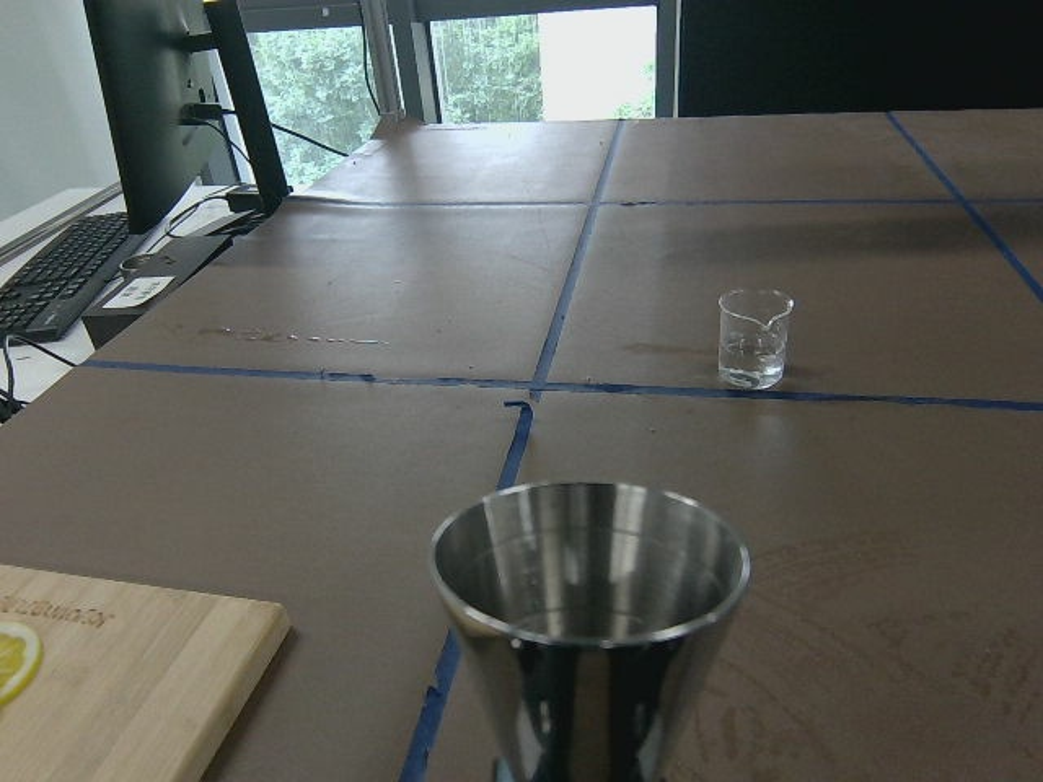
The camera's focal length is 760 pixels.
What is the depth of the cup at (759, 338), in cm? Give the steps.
Actual size ≈ 4.5 cm
Edge pixels: (719, 338), (786, 338)
Size in pixels = 786 - 719 = 67 px
Distance = focal length · actual size / size in pixels = 760 · 4.5 / 67 = 51.0 cm
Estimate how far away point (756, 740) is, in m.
0.321
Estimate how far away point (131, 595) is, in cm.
39.2
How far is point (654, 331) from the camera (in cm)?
62.7
